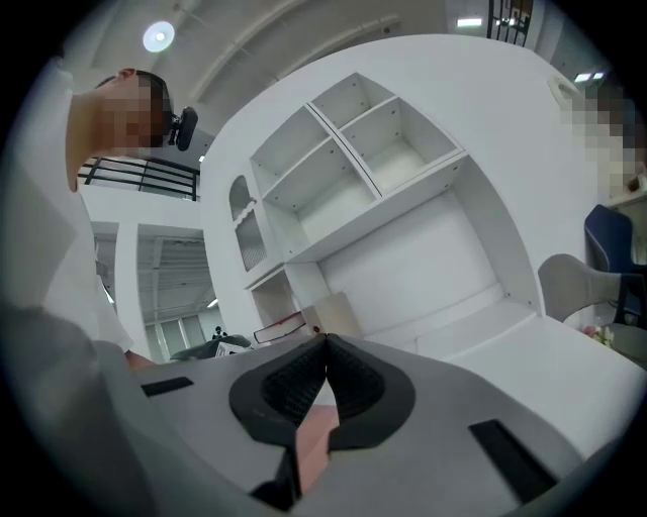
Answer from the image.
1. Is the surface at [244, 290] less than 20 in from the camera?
No
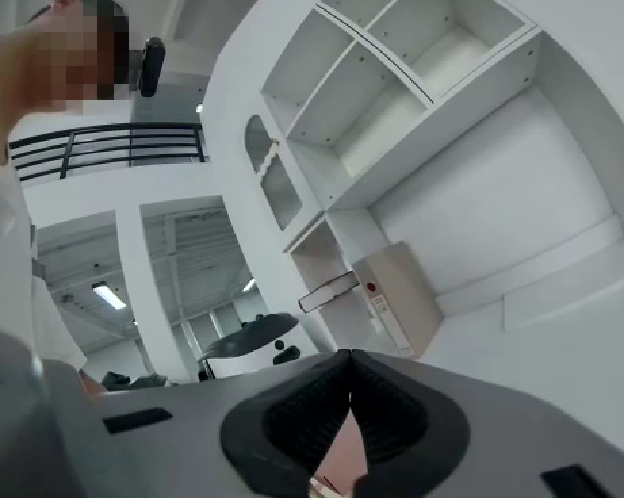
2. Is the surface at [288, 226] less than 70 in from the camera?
Yes
